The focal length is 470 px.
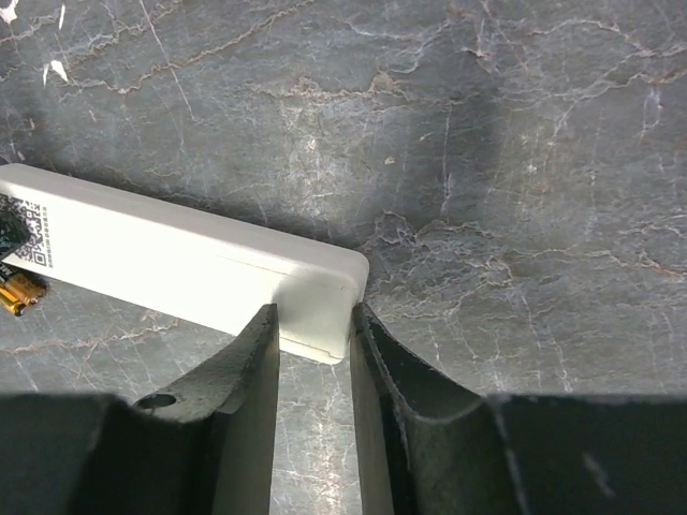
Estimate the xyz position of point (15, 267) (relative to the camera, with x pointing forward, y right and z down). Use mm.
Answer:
(200, -148, 5)

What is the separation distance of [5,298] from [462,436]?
8.82 inches

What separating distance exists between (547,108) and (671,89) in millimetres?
28

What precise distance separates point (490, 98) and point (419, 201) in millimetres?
35

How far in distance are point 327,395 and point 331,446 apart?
0.027 meters

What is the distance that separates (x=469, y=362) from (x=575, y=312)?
0.038m

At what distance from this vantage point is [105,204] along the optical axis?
0.153 meters

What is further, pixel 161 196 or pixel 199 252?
pixel 161 196

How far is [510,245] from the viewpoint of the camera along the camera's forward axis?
14.6 cm

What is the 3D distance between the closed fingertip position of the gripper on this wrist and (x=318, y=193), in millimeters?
39

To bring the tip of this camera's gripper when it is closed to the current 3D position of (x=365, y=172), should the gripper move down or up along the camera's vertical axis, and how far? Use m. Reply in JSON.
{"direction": "up", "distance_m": 0.044}

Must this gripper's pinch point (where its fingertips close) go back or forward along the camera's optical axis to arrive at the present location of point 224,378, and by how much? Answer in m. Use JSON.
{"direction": "back", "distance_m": 0.064}

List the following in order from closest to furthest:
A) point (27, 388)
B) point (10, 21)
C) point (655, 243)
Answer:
1. point (655, 243)
2. point (10, 21)
3. point (27, 388)

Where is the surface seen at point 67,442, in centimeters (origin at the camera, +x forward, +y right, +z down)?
(3.1, -1.9, 1.3)

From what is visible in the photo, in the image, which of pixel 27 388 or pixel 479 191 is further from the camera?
pixel 27 388

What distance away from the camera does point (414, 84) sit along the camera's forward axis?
13.4 cm

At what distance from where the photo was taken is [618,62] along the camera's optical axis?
121 millimetres

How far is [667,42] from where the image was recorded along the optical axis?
0.386 feet

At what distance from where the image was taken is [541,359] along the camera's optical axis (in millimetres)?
158

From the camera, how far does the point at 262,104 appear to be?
147mm

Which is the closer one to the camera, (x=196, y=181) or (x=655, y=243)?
(x=655, y=243)

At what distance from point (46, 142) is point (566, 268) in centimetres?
19.1

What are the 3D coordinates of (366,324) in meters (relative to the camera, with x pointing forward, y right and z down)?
(0.121, 0.006, 0.017)

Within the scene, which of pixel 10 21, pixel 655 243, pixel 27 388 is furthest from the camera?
pixel 27 388

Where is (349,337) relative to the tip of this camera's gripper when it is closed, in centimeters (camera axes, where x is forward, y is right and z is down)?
(-0.1, 1.1, 0.8)

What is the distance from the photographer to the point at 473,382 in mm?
167

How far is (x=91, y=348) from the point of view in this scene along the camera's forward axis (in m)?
0.210
